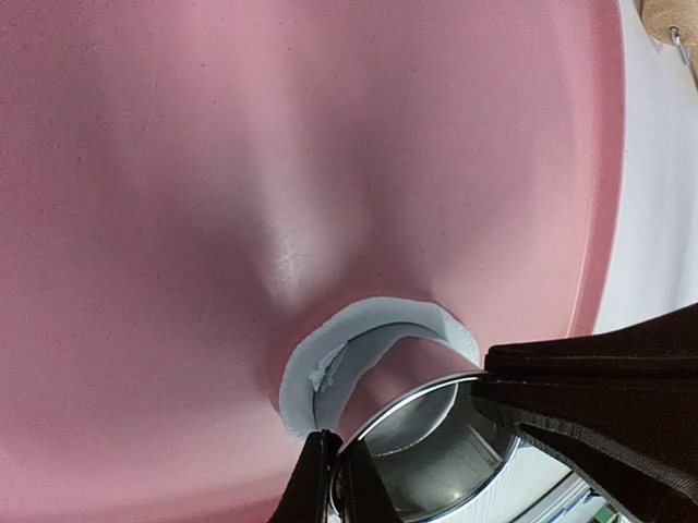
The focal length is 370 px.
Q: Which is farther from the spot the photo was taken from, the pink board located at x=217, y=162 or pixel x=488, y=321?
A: pixel x=488, y=321
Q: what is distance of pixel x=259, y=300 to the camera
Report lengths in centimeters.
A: 9.5cm
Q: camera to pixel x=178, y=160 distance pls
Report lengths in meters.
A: 0.077m
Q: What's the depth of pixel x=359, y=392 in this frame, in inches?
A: 3.6in
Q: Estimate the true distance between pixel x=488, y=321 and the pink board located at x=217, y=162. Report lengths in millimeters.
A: 112mm
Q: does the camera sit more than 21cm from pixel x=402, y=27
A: no
